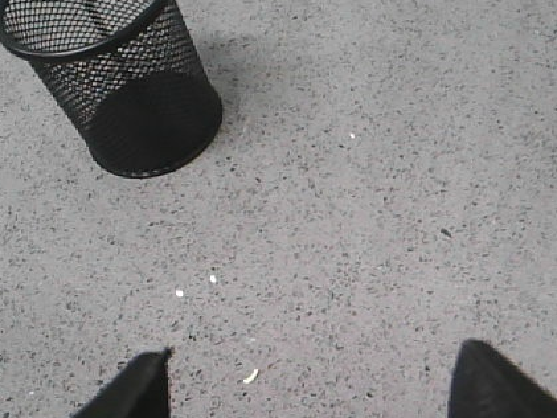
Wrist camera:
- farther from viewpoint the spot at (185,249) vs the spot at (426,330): the spot at (185,249)
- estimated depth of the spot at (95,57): 0.295m
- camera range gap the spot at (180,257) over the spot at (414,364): 0.056m
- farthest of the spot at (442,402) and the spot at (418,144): the spot at (418,144)
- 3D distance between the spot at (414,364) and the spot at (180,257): 0.130m
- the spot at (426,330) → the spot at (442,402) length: 0.033m
